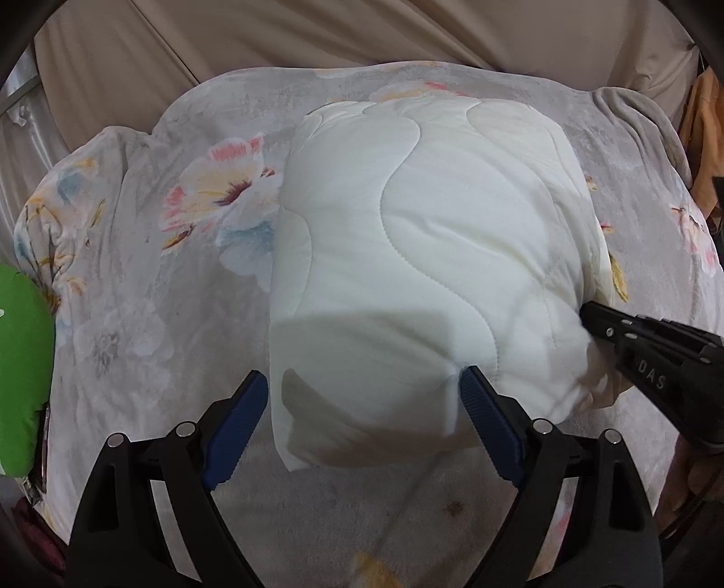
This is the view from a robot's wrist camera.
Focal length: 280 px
the spot at pixel 551,338-the spot at pixel 269,76 closer to camera: the spot at pixel 551,338
grey floral blanket position in the image: 135,281
folded cream-white quilted garment position in the image: 425,271
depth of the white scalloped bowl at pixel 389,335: not visible
